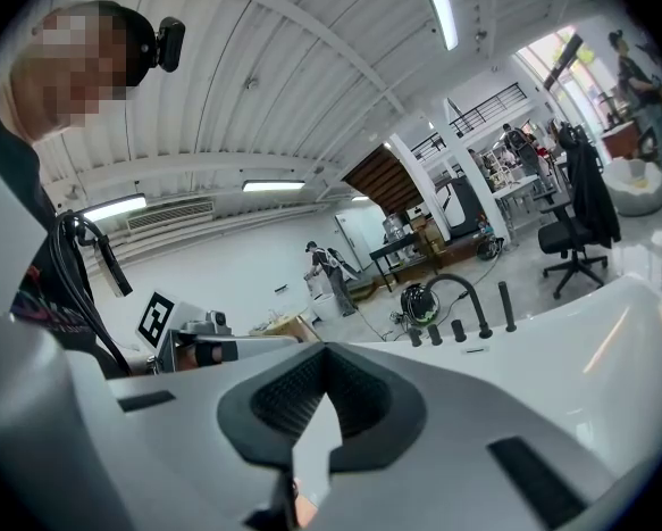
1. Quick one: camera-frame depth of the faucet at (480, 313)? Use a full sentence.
The camera is separated from the faucet at (480, 313) by 48 centimetres.
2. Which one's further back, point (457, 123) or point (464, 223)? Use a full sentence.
For point (457, 123) versus point (464, 223), the deeper object is point (457, 123).
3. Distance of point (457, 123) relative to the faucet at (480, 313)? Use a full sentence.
The distance of the faucet at (480, 313) from point (457, 123) is about 846 centimetres.
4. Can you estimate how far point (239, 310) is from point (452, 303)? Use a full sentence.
In the real scene, point (452, 303) and point (239, 310) are separated by 307 centimetres, point to point.
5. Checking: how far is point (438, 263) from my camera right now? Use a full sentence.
The z-distance from the camera to point (438, 263) is 265 centimetres.
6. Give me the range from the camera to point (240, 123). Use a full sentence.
The distance from the camera to point (240, 123) is 132 centimetres.
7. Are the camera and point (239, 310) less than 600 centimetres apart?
yep
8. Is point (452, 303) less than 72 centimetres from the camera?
nope
